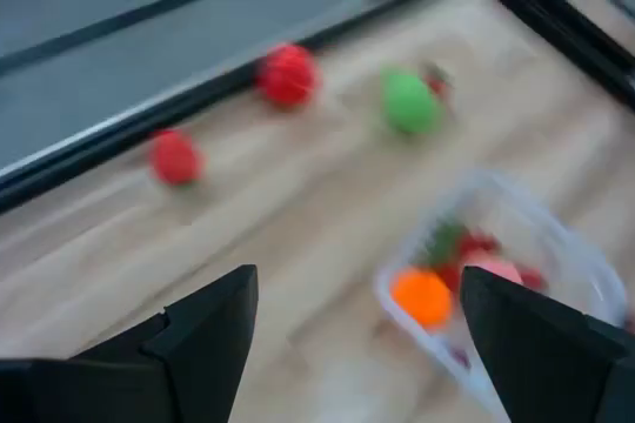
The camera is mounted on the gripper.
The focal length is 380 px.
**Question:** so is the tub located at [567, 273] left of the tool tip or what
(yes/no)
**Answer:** No.

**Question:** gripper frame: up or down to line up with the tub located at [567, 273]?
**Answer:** Down.

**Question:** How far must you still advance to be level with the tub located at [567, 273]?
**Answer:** Around 10.1 inches.

